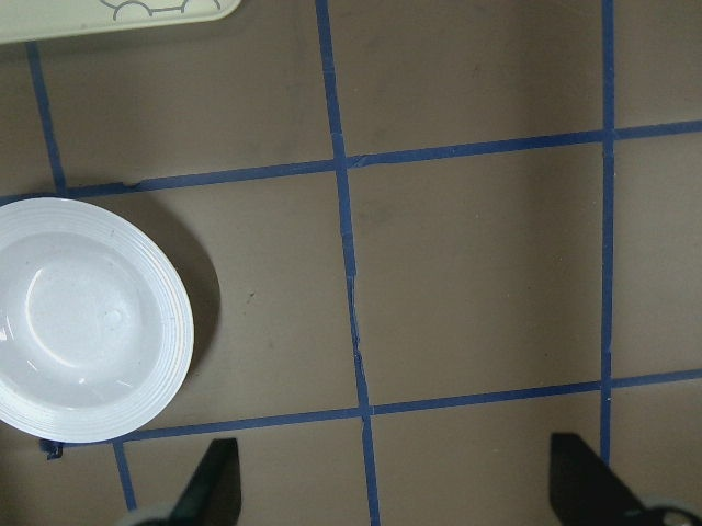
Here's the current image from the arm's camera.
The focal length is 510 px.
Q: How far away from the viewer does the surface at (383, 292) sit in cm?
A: 47.1 centimetres.
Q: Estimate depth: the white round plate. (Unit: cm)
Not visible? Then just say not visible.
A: 45.9 centimetres.
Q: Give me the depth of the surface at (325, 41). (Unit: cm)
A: 42.3 centimetres.
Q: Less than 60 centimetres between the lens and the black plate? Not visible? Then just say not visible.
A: not visible
